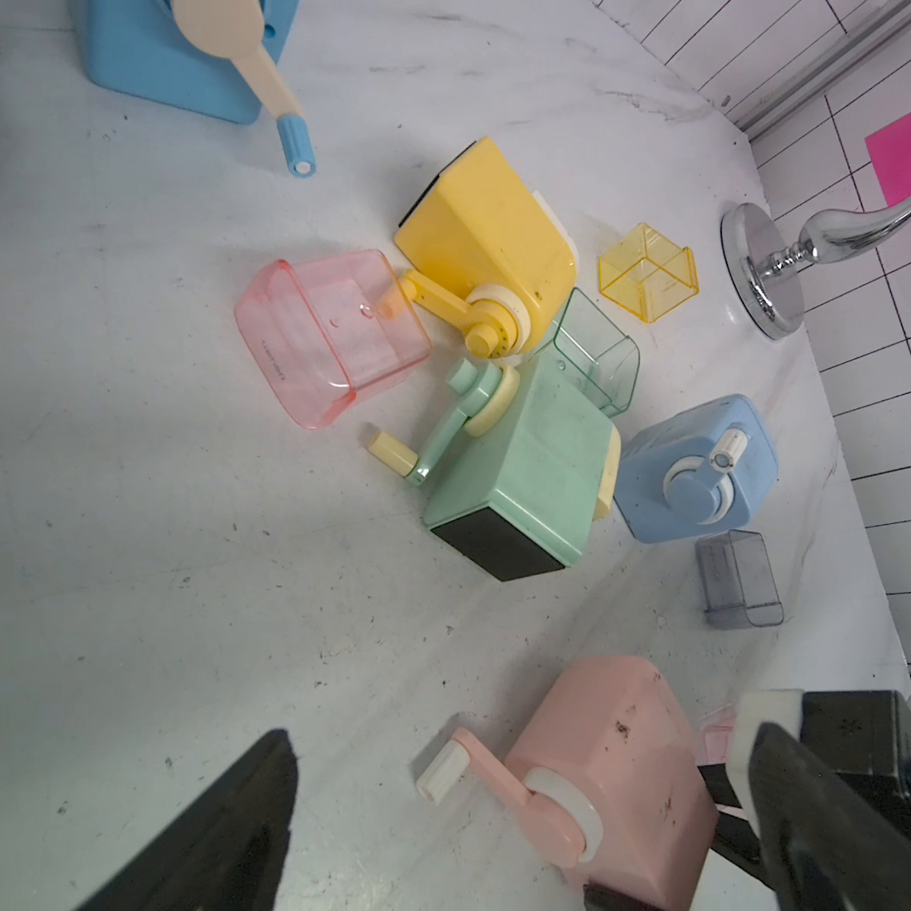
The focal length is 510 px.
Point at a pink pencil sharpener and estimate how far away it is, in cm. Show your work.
Position in the image: (332, 333)
Edge pixels: (260, 366), (400, 287)
Apparent size = sqrt((400 - 260)^2 + (366 - 287)^2) = 161 px
True size: about 6.3 cm
Depth = focal length * true size / apparent size = 510 * 6.3 / 161 = 20.0 cm
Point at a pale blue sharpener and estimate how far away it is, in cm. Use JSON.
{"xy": [691, 488], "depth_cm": 26.8}
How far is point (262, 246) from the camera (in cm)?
20.9
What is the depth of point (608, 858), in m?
0.198
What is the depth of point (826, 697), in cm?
16.2
